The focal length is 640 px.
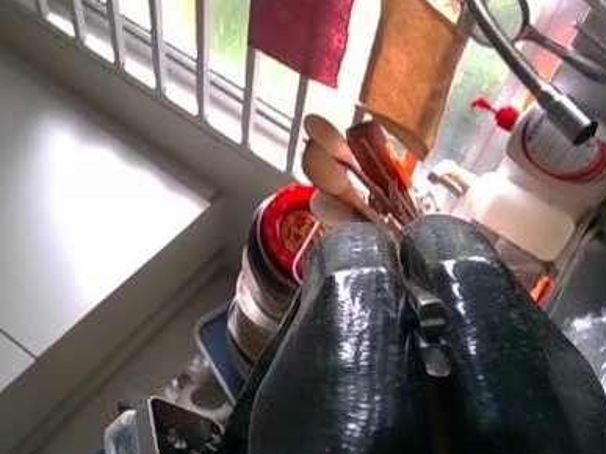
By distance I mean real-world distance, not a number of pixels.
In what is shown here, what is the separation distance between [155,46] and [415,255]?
126.5cm

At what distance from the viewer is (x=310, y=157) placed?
3.019ft

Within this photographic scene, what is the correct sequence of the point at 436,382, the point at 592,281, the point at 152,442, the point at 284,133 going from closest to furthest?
the point at 436,382 → the point at 152,442 → the point at 592,281 → the point at 284,133

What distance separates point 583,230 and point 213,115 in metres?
0.77

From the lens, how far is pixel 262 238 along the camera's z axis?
98.4 cm

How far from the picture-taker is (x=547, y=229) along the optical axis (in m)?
0.75

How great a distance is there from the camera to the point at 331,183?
90.8 cm

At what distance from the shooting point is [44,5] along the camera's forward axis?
1.39 metres

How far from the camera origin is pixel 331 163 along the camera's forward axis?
90.9 cm

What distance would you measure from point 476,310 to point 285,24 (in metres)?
0.91

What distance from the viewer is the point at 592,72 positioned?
678mm

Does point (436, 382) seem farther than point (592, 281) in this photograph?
No

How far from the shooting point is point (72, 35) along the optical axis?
4.443 ft

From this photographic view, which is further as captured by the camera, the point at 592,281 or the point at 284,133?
the point at 284,133

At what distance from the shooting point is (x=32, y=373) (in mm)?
1078

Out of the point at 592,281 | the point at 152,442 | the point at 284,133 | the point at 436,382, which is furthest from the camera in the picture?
the point at 284,133

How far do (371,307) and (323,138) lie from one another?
34.15 inches

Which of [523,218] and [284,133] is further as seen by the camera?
[284,133]

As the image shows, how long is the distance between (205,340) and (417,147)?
2.206ft

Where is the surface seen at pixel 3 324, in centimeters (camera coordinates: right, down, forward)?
(-50.5, 16.8, 109.3)

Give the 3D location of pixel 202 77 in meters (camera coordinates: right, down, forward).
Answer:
(-0.184, -0.279, 1.213)

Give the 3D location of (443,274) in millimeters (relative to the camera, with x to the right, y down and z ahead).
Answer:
(17, 6, 72)

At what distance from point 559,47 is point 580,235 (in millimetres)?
218
